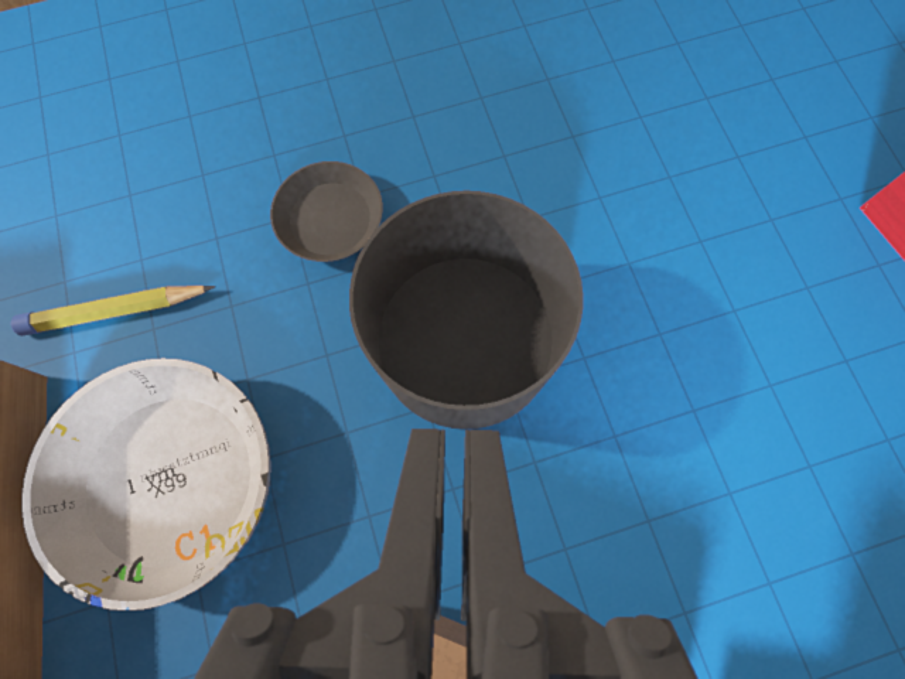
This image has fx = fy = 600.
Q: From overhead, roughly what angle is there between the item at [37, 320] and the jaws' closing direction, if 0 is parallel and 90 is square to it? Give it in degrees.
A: 13 deg
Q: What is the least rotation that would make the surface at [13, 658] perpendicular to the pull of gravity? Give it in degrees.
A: 90 deg
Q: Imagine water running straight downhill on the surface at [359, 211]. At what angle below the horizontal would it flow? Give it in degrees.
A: 0 deg
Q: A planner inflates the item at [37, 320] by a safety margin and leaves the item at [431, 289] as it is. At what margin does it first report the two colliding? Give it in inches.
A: 3.1in
